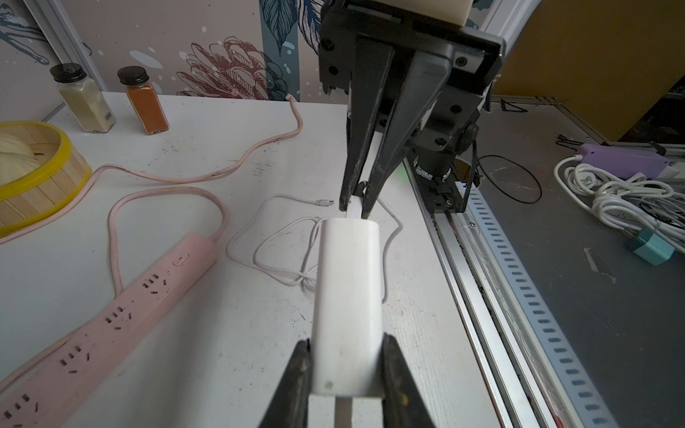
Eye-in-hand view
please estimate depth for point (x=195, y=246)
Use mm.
Its depth is about 336 millimetres.

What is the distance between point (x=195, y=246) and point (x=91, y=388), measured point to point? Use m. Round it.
I get 0.15 metres.

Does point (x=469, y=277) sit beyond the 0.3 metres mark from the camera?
yes

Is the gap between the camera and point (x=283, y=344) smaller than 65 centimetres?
yes

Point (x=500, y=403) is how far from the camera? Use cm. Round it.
30 centimetres.

